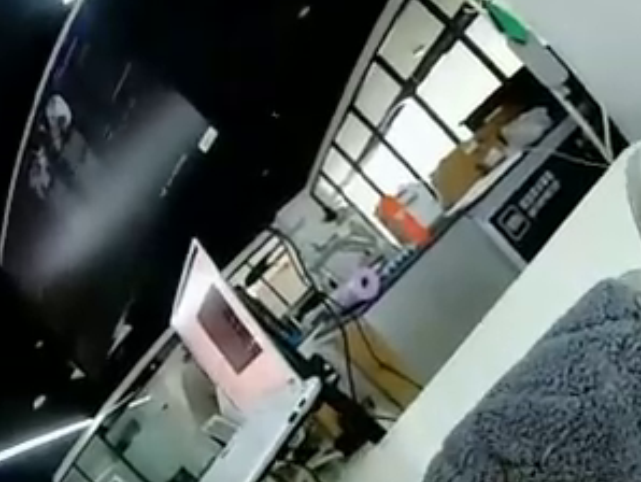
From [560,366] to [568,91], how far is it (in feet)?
7.83

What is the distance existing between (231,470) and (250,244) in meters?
5.19

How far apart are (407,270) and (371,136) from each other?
3658 mm

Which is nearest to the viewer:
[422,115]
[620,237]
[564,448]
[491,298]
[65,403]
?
[564,448]

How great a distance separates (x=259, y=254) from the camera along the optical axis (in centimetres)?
565.7

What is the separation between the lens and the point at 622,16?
171.6 centimetres

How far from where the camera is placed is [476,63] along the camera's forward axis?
347.4cm

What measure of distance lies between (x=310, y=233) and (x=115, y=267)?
12.750 ft

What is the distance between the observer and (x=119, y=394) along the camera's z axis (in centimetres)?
572.4

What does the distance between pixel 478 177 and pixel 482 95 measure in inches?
54.15

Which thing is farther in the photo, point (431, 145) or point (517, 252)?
point (431, 145)

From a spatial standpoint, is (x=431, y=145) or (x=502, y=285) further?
(x=431, y=145)

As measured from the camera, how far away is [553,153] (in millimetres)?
2105

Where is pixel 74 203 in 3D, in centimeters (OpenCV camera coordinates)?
(-39.2, -7.5, 63.8)

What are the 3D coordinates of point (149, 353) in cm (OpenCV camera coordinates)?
(-248.9, 144.1, 597.7)

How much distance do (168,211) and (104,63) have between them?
23.3 centimetres

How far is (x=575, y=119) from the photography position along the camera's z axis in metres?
2.05

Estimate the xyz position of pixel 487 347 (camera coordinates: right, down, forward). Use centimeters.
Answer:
(22.2, 14.3, 56.7)

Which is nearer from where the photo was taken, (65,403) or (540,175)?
(540,175)

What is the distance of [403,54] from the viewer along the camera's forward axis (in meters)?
4.08

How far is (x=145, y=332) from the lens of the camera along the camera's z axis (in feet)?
19.79

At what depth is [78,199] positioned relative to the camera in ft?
2.07

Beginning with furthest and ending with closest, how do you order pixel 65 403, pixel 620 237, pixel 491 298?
1. pixel 65 403
2. pixel 491 298
3. pixel 620 237
